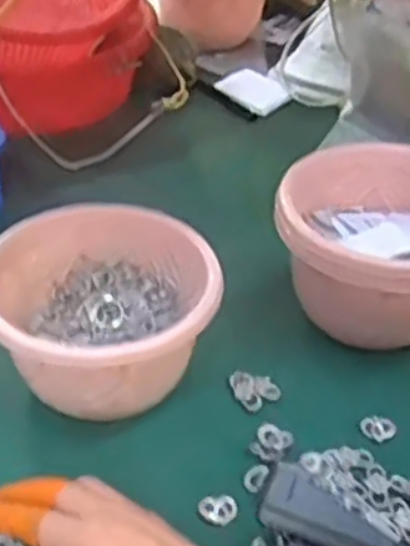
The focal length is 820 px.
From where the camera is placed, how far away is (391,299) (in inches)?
20.81

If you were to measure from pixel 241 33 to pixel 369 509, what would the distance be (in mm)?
640

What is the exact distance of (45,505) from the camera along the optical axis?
41.4 centimetres

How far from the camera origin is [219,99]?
0.883 metres

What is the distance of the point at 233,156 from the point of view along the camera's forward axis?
81.9cm

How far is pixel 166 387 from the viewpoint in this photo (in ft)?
1.720

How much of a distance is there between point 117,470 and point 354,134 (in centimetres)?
47.3

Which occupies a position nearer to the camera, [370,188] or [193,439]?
[193,439]

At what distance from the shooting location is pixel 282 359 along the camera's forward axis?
0.568 meters

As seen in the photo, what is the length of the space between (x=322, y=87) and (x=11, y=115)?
1.089ft

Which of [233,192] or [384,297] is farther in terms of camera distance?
[233,192]

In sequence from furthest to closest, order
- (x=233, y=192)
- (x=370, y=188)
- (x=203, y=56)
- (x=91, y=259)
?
(x=203, y=56) → (x=233, y=192) → (x=370, y=188) → (x=91, y=259)

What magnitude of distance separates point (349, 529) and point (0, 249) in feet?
0.924

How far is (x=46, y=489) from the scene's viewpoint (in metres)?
0.423

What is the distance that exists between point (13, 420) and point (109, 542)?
0.168 metres

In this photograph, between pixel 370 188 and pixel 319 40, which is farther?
pixel 319 40

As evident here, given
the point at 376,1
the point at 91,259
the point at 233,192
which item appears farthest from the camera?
the point at 376,1

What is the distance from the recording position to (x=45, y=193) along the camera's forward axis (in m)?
0.761

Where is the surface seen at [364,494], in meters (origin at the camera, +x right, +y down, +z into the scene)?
(0.096, 0.133, 0.482)

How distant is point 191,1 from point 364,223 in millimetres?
440

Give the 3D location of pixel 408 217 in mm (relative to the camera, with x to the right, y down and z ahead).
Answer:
(151, -40, 620)

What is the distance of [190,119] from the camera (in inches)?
33.00

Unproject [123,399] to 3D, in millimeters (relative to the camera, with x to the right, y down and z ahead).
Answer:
(-51, 80, 508)
